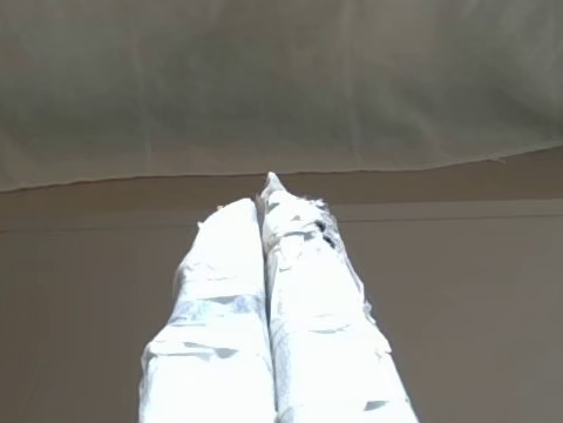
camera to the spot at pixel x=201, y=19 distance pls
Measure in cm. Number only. 51.4
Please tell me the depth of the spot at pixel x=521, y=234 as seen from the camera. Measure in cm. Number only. 54.1
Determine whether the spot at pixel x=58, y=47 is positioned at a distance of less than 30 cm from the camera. Nope.
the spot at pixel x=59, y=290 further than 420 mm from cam Yep.
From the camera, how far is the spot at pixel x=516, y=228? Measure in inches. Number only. 21.2
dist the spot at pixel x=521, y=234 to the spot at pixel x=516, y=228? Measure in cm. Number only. 0.7
